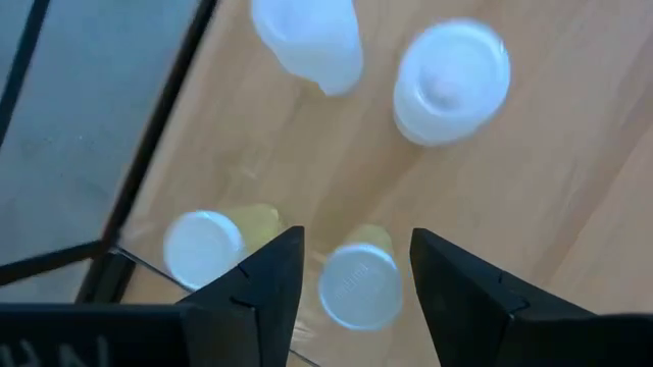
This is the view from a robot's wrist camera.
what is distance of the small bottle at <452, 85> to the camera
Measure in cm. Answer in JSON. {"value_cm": 9.8}
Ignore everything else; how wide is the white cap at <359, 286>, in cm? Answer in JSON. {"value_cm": 2.6}
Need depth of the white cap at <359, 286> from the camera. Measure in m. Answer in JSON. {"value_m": 0.104}
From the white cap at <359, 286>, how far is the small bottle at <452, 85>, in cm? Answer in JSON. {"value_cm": 6.8}
